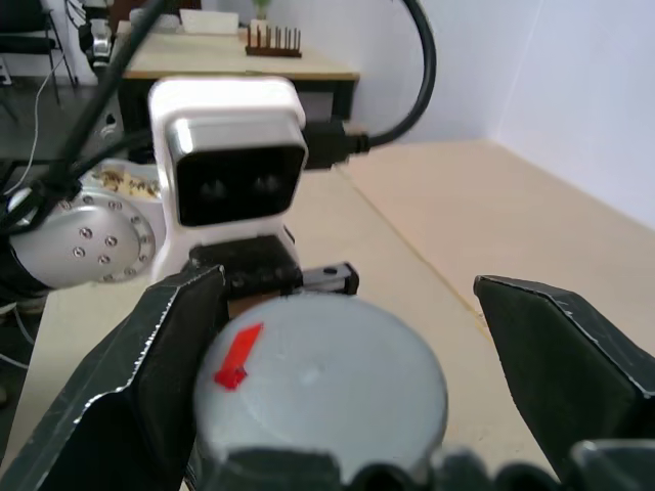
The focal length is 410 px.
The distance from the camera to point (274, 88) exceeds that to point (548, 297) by 5.4 cm.
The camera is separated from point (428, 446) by 6.8 cm.
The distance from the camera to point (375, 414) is 7.0 cm.
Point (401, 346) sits 8.4 cm from the camera.
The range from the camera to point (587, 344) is 6.4 cm.
